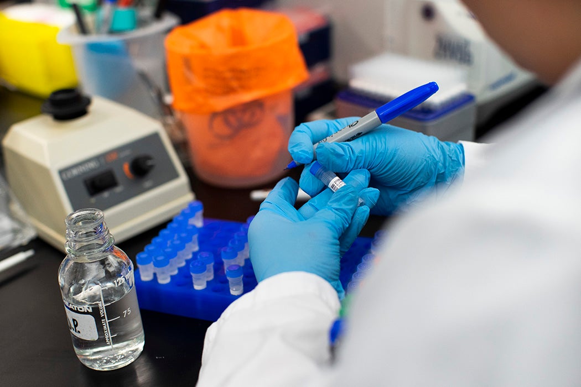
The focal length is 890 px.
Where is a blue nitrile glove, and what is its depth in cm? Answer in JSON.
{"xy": [382, 159], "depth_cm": 76.7}
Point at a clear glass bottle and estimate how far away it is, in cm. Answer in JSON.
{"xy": [99, 294], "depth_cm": 70.5}
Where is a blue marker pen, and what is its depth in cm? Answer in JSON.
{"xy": [379, 115], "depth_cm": 75.2}
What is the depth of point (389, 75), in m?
0.974
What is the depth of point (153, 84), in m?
1.054
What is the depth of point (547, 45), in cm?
62.9
